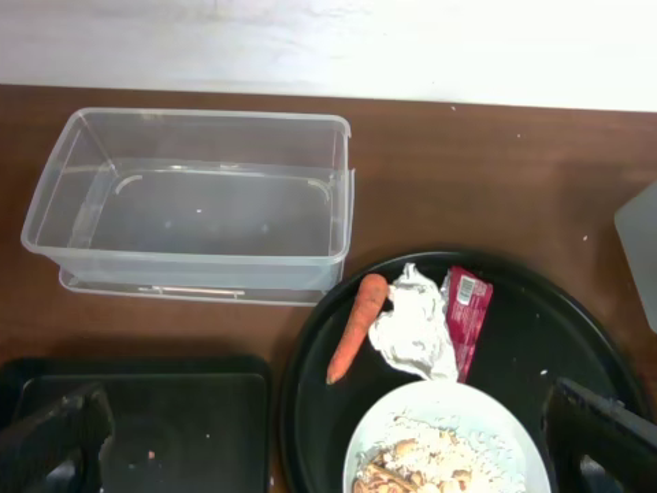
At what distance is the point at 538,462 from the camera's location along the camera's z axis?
410mm

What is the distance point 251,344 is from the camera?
1.592ft

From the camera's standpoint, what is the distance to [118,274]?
469 mm

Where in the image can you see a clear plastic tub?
(200, 206)

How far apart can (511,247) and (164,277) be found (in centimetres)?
41.0

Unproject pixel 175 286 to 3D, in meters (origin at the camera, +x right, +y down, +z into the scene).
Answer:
(-0.173, 0.046, 0.504)

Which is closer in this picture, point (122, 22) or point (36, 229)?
point (36, 229)

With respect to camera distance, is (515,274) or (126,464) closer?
(126,464)

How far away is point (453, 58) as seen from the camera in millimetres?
609

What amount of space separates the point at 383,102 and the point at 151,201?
36.6cm

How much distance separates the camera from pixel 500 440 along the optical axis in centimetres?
42.9

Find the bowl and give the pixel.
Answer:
(446, 445)

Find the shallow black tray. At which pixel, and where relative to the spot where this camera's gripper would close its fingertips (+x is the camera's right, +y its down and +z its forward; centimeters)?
(166, 411), offset (-16.3, 13.3, 35.2)

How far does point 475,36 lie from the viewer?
22.79 inches

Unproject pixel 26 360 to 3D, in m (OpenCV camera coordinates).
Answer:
(-0.306, 0.116, 0.447)

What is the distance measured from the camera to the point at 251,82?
66.2cm

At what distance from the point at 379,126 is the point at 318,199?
160 millimetres

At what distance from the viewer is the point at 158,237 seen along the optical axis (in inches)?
21.47

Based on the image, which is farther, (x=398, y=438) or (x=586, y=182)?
(x=586, y=182)

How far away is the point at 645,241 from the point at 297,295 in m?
0.414
